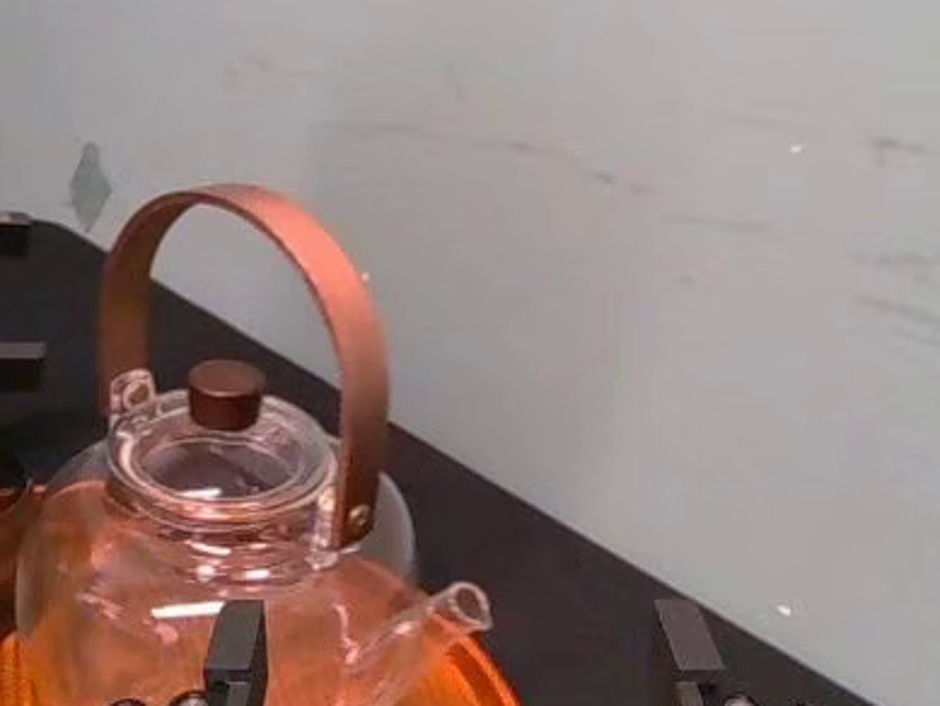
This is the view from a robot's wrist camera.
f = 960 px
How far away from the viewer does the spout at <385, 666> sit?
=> About 0.302 metres.
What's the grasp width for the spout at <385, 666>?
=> Close to 0.020 metres.
